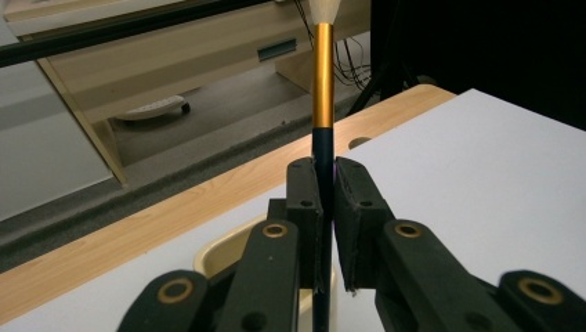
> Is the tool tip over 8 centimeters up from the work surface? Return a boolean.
True.
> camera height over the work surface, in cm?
~28.9 centimeters.
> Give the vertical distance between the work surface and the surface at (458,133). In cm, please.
~0.0 centimeters.
